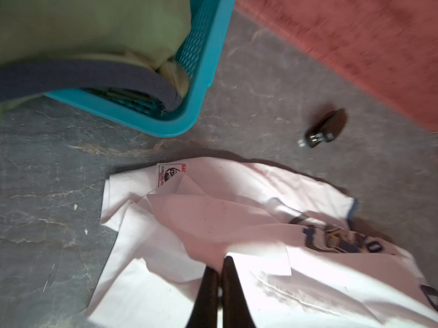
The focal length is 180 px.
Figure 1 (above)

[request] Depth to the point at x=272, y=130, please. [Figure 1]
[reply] roughly 33.5 centimeters
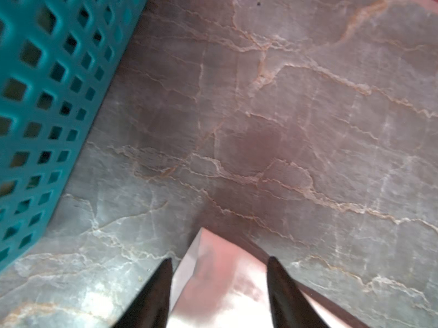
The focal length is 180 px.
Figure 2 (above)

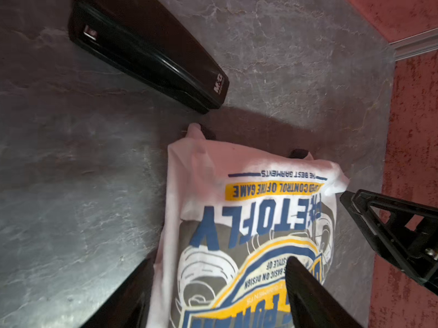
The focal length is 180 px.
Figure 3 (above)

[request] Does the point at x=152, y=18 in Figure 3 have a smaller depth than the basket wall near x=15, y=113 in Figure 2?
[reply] no
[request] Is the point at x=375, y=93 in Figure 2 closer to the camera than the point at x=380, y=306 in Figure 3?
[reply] yes
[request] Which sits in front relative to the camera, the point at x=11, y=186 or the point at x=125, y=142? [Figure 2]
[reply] the point at x=11, y=186
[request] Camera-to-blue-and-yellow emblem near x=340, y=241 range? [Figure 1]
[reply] roughly 31.3 centimeters
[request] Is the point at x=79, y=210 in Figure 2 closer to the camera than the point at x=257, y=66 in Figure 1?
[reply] yes
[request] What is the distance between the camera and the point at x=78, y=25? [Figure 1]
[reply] roughly 12.9 centimeters
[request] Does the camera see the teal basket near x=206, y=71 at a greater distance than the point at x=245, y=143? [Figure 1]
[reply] no
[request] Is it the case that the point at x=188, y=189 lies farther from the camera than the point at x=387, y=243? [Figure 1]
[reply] no
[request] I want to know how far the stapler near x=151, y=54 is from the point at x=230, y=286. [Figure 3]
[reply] roughly 16.0 centimeters
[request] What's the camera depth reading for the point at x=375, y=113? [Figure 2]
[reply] roughly 11.8 centimeters
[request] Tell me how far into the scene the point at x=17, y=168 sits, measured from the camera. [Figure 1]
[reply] roughly 19.7 centimeters
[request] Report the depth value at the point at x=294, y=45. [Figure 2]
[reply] roughly 11.8 centimeters
